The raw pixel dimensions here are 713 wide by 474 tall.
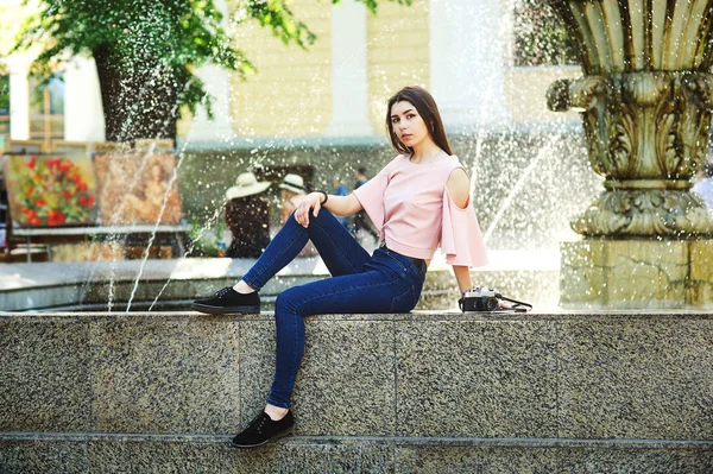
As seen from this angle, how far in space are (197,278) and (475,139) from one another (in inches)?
485

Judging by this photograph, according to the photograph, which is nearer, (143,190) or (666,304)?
(666,304)

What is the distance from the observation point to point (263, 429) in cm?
438

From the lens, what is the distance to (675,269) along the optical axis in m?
5.65

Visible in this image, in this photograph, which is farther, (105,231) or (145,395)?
(105,231)

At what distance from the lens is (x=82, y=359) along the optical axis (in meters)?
4.60

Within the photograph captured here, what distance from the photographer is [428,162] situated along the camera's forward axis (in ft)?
15.4

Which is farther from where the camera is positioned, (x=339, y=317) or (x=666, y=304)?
(x=666, y=304)

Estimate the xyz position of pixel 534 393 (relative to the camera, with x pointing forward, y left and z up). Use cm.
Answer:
(442, -70, -62)

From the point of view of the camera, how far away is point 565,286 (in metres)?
5.98

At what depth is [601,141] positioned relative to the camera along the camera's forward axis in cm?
592

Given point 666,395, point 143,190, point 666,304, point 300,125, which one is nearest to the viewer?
point 666,395

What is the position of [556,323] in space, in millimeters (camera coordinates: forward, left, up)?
(4371, -780, -338)

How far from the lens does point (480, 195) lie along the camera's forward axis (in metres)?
19.1

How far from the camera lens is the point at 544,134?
64.0ft

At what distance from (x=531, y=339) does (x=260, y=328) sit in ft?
3.53

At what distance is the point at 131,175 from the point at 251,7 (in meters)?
4.30

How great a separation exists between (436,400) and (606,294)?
1675mm

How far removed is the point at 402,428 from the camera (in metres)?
4.47

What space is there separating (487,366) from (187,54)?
38.2 feet

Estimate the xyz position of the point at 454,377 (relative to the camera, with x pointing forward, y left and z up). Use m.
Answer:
(4.43, -0.39, -0.55)

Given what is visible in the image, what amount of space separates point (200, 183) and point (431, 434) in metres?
16.5

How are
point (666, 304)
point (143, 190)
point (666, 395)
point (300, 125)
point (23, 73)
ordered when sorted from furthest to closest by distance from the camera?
point (23, 73) > point (300, 125) > point (143, 190) > point (666, 304) > point (666, 395)
